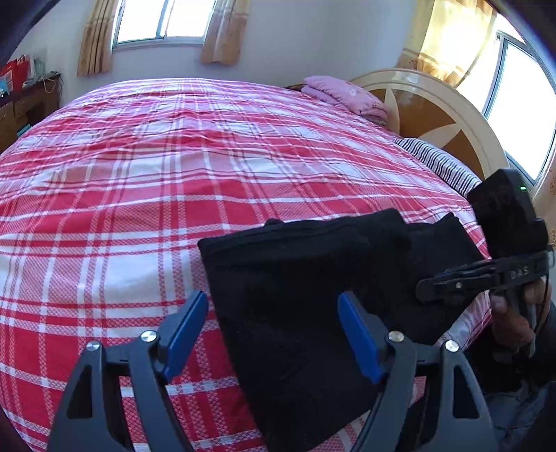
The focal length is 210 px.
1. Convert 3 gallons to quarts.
3 gallons is 12 quarts.
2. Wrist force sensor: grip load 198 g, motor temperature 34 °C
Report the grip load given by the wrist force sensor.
The grip load is 198 g.
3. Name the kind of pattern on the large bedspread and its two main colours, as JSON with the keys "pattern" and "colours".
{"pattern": "plaid", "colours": ["red", "white"]}
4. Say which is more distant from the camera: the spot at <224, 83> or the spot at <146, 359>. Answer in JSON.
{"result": "spot at <224, 83>"}
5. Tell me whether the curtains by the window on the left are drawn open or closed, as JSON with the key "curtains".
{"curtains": "open"}
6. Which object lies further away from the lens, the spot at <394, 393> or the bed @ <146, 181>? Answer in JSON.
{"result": "bed @ <146, 181>"}
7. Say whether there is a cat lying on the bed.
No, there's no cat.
